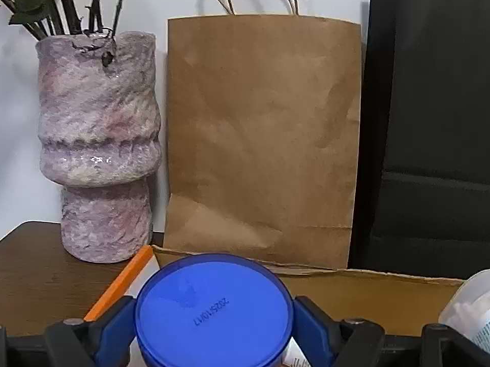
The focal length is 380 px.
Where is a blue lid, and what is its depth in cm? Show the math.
Location: (213, 317)
Edges: (135, 316), (291, 330)
Size in pixels = sqrt((291 - 135)^2 + (330 - 316)^2) = 157 px
Real size: about 6.0 cm
Distance from the camera = focal length * real size / size in pixels = 380 * 6.0 / 157 = 14.5 cm
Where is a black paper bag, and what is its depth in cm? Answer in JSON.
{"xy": [472, 86], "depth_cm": 28.1}
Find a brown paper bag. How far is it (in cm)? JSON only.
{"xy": [261, 91], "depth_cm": 36.2}
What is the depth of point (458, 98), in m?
0.288
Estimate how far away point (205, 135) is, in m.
0.391
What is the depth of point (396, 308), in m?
0.273
